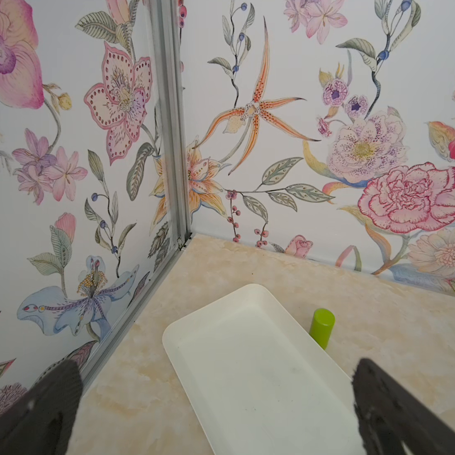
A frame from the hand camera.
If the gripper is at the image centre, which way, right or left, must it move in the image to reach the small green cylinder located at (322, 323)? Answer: right
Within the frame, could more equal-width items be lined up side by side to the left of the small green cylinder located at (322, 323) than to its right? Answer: yes
